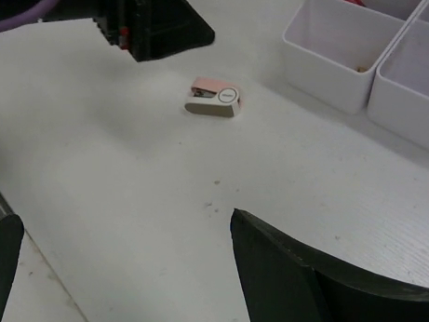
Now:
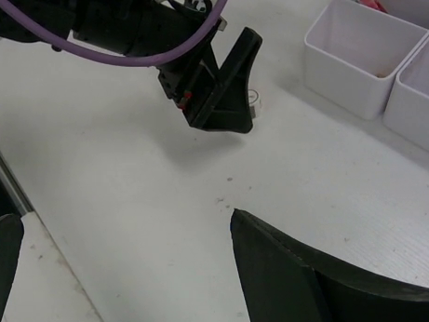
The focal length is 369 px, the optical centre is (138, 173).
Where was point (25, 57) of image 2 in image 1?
[4, 68]
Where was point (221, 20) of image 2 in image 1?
moved
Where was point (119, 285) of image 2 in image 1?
[112, 297]
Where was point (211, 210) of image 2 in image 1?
[200, 215]
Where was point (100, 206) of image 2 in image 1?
[88, 217]
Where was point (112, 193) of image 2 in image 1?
[99, 203]
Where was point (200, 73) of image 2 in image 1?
moved
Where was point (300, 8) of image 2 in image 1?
[277, 4]
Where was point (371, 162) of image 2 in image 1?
[357, 157]
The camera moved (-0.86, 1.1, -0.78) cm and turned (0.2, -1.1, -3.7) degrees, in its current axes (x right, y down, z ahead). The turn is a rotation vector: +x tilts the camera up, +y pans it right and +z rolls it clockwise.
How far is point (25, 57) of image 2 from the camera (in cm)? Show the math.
In image 1: (4, 68)
Lens distortion: small
Without the rotation = (4, 68) rotated by (-0.2, 1.1, 3.7) degrees = (19, 62)
Disparity in x = 19 - 25 = -6 px, too small to triangulate
Depth ≈ 65.4 cm
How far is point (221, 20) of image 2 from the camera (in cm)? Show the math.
In image 1: it moved, so can't triangulate
Depth ≈ 32.2 cm
